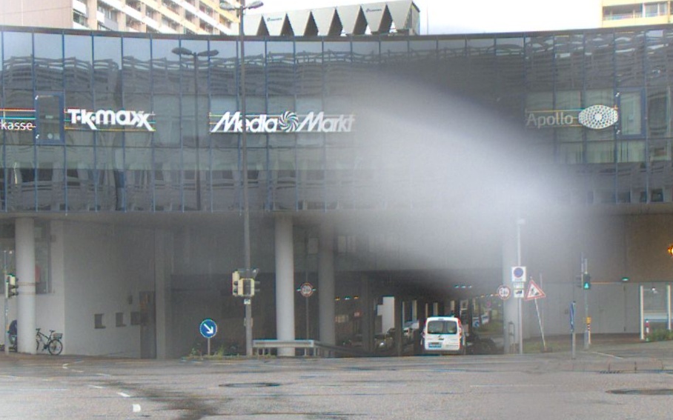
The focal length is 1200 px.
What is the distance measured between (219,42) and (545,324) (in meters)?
21.1

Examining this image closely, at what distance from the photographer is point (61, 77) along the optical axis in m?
47.2

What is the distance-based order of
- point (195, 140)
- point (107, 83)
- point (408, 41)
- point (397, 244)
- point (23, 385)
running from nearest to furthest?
point (23, 385), point (107, 83), point (408, 41), point (195, 140), point (397, 244)

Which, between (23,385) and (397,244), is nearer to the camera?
(23,385)

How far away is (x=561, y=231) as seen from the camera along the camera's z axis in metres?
58.7

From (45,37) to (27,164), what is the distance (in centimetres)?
489

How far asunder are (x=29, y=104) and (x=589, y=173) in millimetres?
23507

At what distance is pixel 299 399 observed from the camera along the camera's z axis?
17.7 metres

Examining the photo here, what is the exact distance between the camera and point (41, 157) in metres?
46.7

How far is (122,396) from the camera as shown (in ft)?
62.6

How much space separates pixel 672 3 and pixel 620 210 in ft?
151

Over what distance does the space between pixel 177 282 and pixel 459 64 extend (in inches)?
887

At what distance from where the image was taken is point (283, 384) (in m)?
21.5

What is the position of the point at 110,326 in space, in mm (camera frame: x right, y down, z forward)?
(-10791, 5268, 56476)

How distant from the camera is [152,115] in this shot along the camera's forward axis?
48.4 metres

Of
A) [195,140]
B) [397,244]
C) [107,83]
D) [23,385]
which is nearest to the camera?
[23,385]

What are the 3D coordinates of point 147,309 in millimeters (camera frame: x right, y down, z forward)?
(-9742, 4881, 61211)

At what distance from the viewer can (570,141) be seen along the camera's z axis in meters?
51.1

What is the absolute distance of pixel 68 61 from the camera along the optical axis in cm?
4753

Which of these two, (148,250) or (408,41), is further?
(148,250)

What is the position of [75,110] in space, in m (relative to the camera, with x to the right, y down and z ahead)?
(-10.31, -3.81, 47.06)

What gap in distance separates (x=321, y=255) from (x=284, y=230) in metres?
7.83
